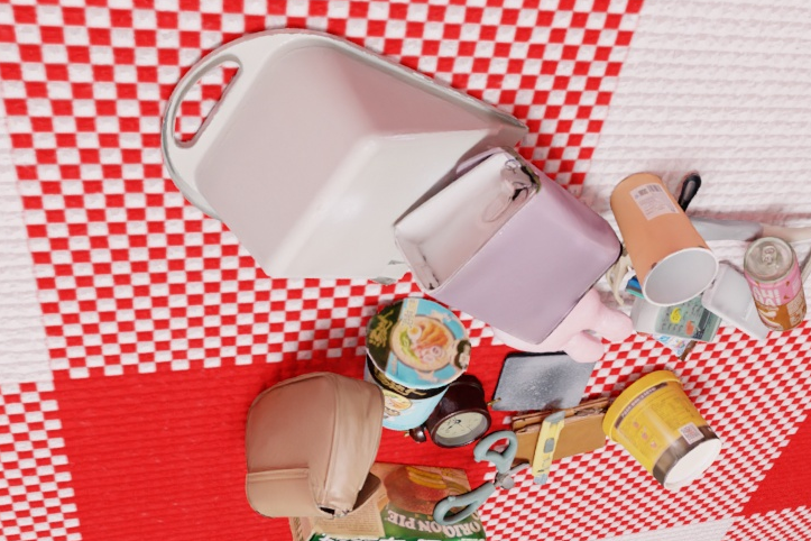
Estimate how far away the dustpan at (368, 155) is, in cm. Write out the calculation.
Edges: (162, 136), (525, 136)
True size ≈ 31.5 cm
Apparent size = 525 − 162 = 363 px
Focal length ≈ 1030 px
Distance from the camera = focal length × true size ÷ apparent size = 1030 × 31.5 ÷ 363 = 89.4 cm
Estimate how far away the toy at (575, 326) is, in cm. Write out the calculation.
Edges: (492, 330), (632, 332)
True size ≈ 15.5 cm
Apparent size = √((632 − 492)² + (332 − 330)²) = 140 px
Distance from the camera = focal length × true size ÷ apparent size = 1030 × 15.5 ÷ 140 = 114.0 cm
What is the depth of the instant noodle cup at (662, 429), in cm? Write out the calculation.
Edges: (624, 390), (704, 471)
True size ≈ 14.5 cm
Apparent size = √((704 − 624)² + (471 − 390)²) = 114 px
Distance from the camera = focal length × true size ÷ apparent size = 1030 × 14.5 ÷ 114 = 131.0 cm
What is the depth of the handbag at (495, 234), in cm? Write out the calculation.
Edges: (437, 190), (571, 310)
True size ≈ 16.9 cm
Apparent size = √((571 − 437)² + (310 − 190)²) = 180 px
Distance from the camera = focal length × true size ÷ apparent size = 1030 × 16.9 ÷ 180 = 96.7 cm
